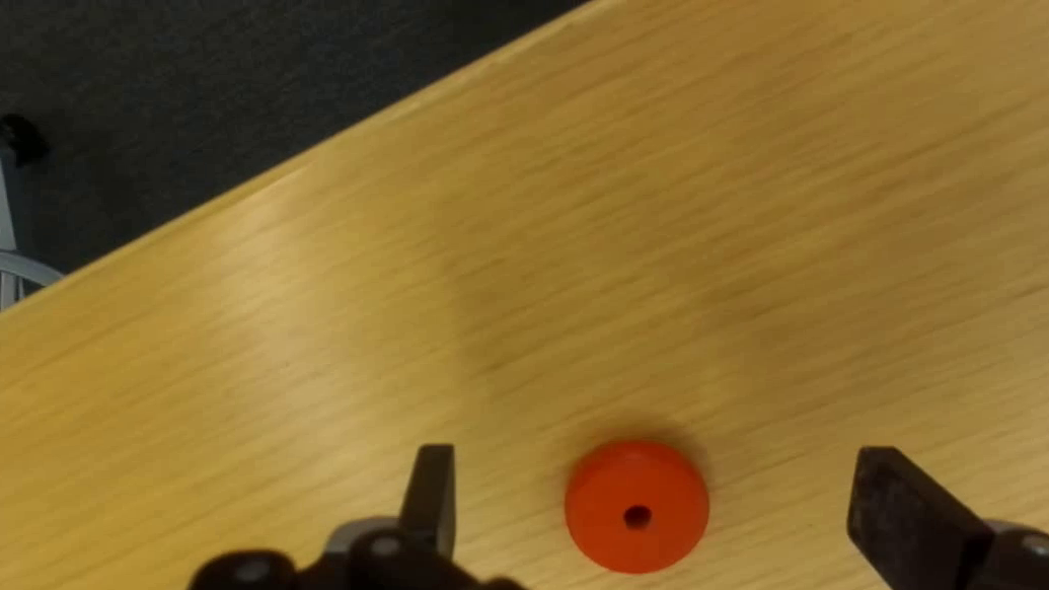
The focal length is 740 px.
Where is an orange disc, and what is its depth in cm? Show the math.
Position in the image: (637, 490)
Edges: (566, 507), (707, 507)
Apparent span = 707 - 566 = 141 px
Physical span: about 3.6 cm
Distance from the camera = focal length * physical span / apparent span = 740 * 3.6 / 141 = 18.9 cm
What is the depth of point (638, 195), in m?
0.171
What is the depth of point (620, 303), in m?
0.180
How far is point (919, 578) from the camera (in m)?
0.133
